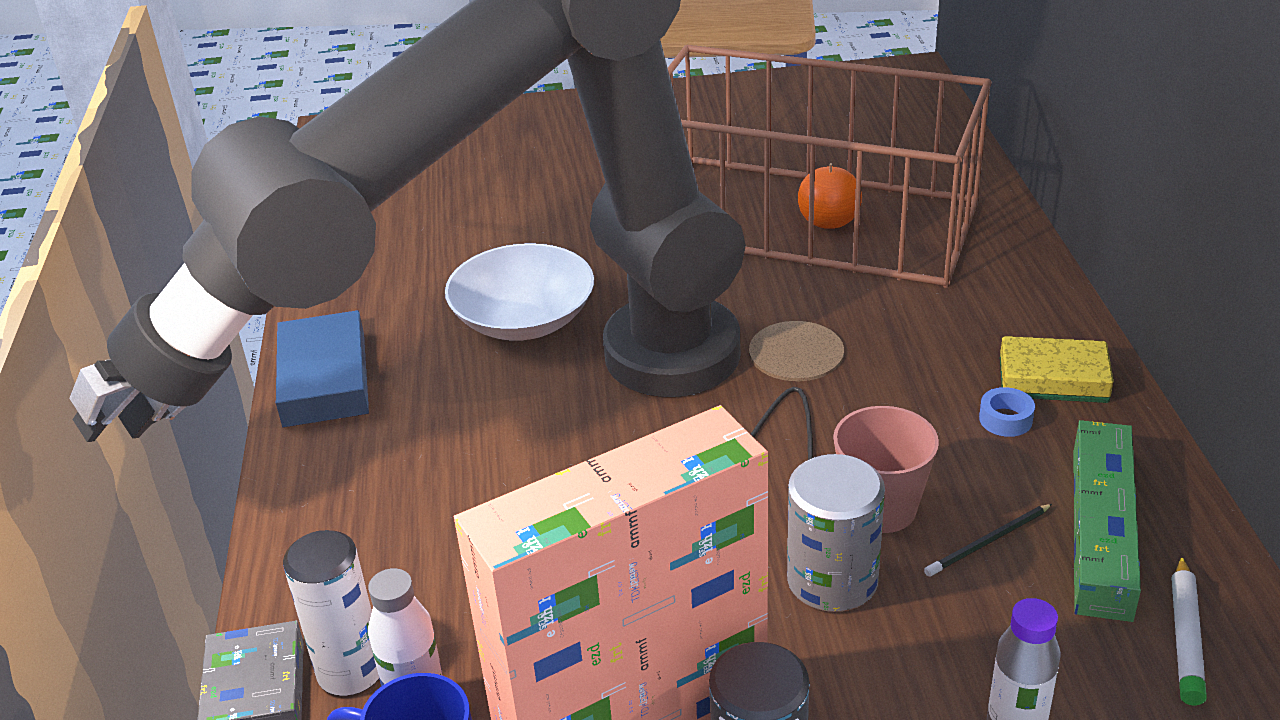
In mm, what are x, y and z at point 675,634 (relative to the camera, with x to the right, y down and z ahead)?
(24, 183, 943)

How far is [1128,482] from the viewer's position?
3.872 feet

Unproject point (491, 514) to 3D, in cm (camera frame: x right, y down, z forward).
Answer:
(-9.0, 9.4, 86.0)

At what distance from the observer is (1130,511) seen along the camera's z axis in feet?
3.784

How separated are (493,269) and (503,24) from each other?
469 millimetres

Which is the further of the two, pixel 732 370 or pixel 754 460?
pixel 732 370

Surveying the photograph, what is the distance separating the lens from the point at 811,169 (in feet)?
4.766

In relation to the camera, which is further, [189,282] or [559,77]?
[559,77]

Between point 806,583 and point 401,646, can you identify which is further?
point 806,583

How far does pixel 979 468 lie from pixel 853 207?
0.399 meters

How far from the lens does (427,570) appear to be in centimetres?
119.4

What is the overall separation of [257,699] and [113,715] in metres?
0.370

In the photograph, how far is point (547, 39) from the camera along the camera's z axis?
1085 millimetres

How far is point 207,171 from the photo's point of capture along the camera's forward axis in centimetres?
102.8

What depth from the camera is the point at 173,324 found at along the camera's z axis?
104.9 cm

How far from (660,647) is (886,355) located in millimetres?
544

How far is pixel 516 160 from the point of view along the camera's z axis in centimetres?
174.2
